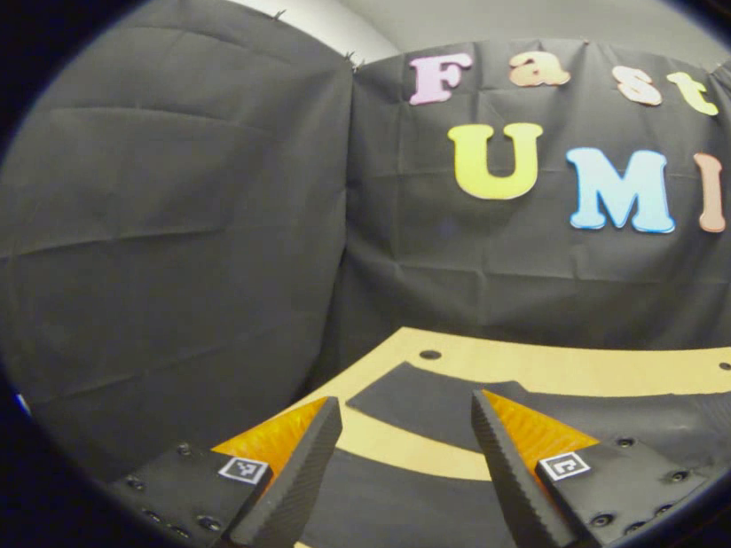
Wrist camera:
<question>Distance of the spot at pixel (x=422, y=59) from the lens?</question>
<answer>I'd estimate 982 mm.</answer>
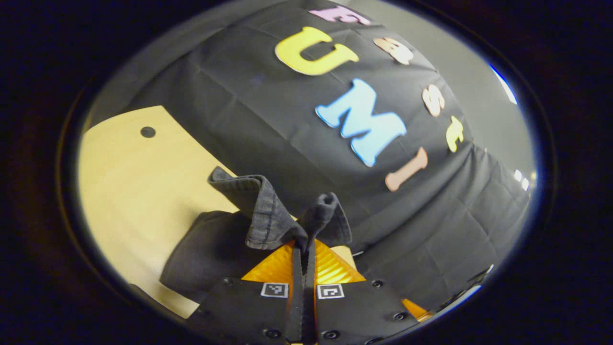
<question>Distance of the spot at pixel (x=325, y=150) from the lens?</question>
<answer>I'd estimate 714 mm.</answer>
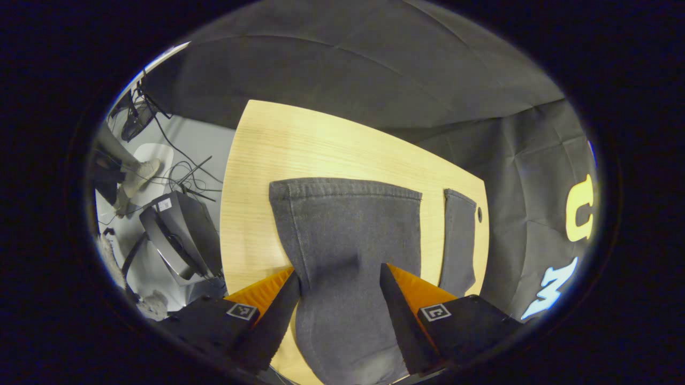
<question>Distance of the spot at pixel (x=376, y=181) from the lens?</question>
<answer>I'd estimate 255 mm.</answer>
